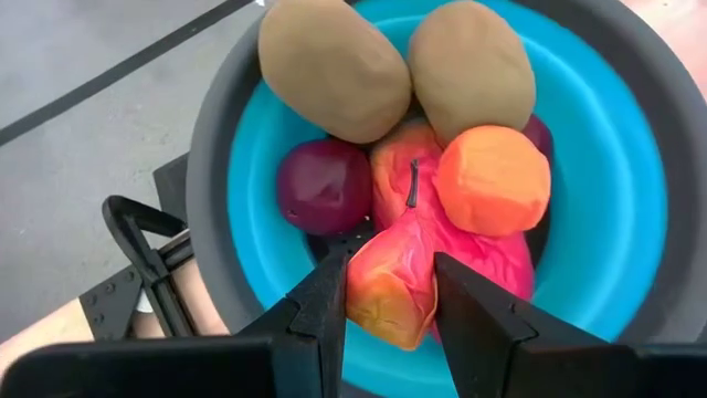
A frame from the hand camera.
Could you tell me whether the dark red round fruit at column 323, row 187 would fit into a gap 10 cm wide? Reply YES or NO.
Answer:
YES
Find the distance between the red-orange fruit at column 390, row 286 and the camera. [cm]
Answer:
8.8 cm
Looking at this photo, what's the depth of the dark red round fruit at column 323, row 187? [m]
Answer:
0.157 m
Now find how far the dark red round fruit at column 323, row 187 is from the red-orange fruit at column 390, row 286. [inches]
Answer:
3.0 in
